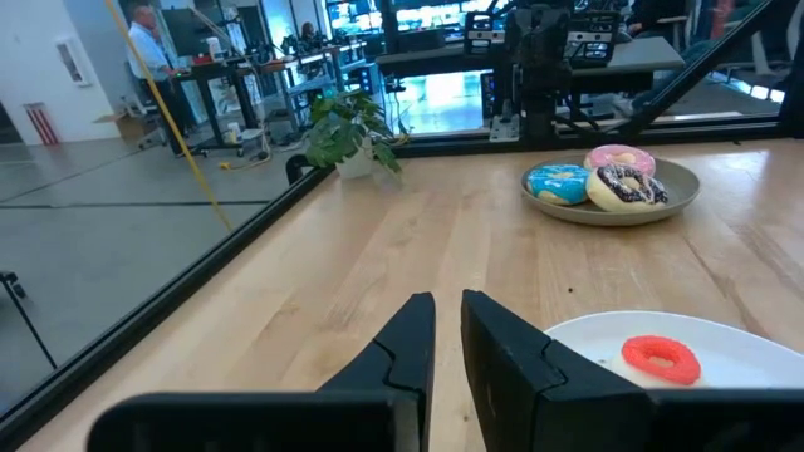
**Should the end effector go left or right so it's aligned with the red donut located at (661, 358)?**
right

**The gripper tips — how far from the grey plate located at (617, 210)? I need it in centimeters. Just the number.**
37.4

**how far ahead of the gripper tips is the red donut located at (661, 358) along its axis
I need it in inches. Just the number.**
4.3

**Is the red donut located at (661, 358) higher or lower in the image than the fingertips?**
lower

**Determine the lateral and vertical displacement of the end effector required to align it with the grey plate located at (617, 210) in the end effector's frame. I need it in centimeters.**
right: 20.8, then down: 6.8

